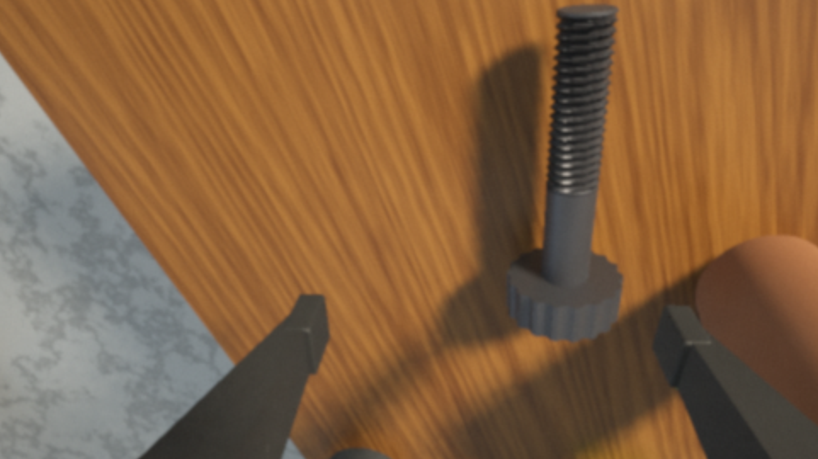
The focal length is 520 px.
axial distance tip to the bolt located at x=572, y=191: 5 centimetres.
the bolt located at x=572, y=191 left-right offset from the gripper axis: Right: 3 centimetres.
pixel x=534, y=51 observed depth: 19 centimetres.
